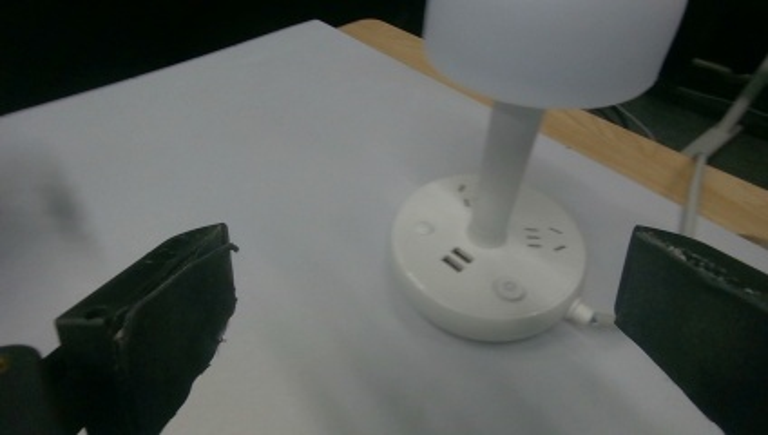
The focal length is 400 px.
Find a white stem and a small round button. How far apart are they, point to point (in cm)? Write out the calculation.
White stem: pixel (515, 122), depth ~ 17.4 cm
Small round button: pixel (509, 290), depth ~ 20.9 cm
Offset across the image ~ 8.2 cm
Depth offset = 20.9 - 17.4 = 3.5 cm
Distance = sqrt(offset across the image**2 + depth offset**2) = sqrt(8.2**2 + 3.5**2) = 8.9 cm
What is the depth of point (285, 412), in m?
0.200
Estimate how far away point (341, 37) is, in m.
0.511
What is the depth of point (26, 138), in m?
0.367
